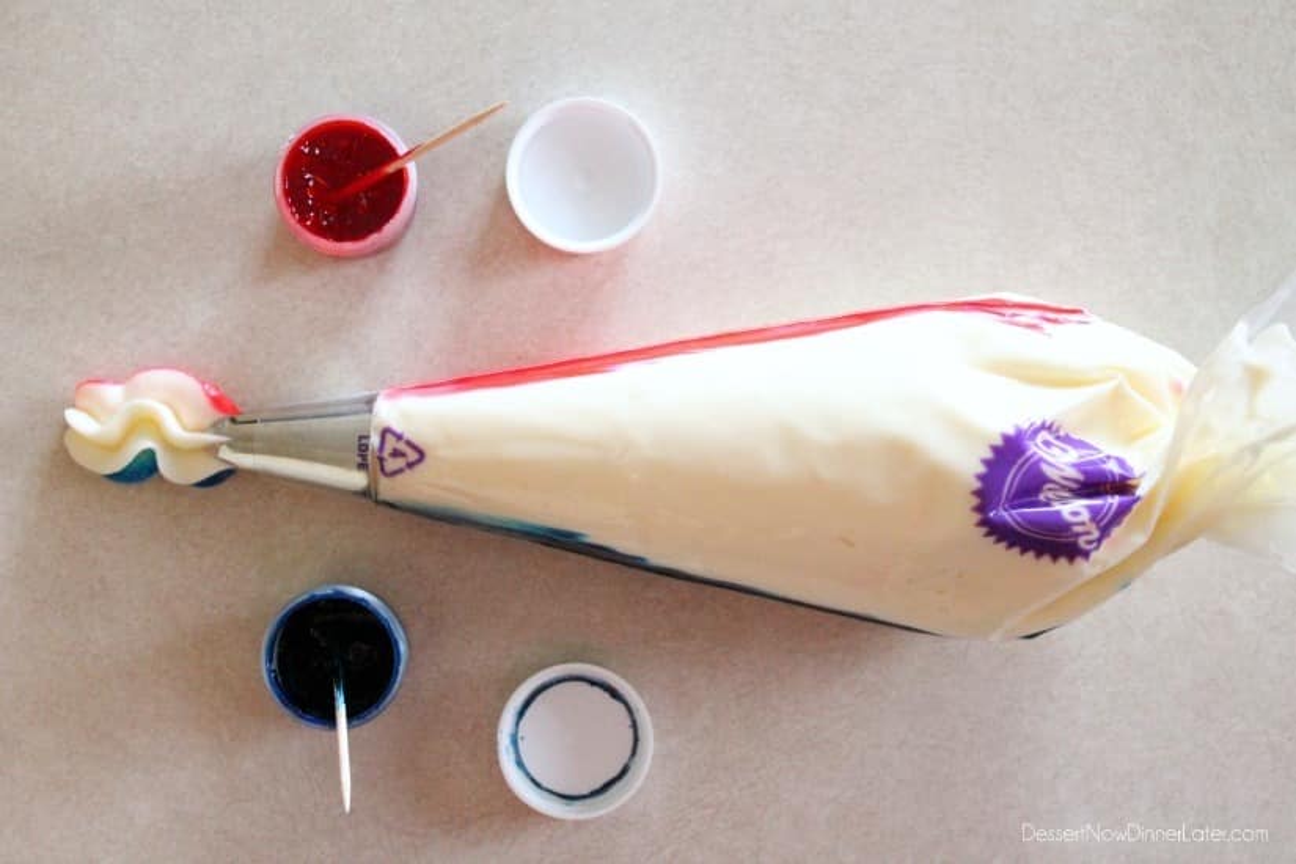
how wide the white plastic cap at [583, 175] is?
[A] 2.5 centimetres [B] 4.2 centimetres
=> [B] 4.2 centimetres
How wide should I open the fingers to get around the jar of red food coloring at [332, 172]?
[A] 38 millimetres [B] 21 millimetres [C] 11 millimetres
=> [A] 38 millimetres
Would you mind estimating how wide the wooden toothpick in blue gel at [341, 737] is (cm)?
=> 0.2 centimetres
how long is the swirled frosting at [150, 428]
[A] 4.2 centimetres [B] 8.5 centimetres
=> [A] 4.2 centimetres
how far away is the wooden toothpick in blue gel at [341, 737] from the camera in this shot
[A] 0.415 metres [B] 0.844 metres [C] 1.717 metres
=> [A] 0.415 metres
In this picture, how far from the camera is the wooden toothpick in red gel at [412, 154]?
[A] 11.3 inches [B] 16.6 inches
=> [B] 16.6 inches
